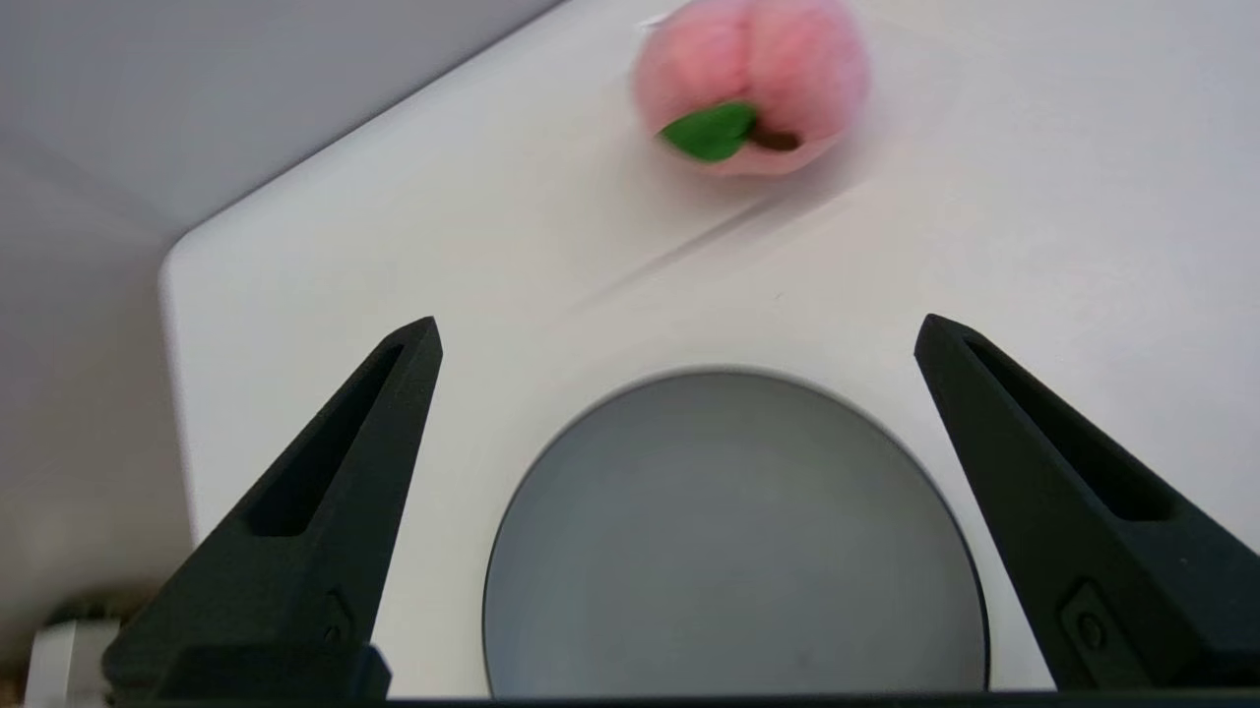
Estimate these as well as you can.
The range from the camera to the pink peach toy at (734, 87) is twenty-nine centimetres.
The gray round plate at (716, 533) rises two centimetres from the table.
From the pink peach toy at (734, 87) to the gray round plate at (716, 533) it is twenty-one centimetres.
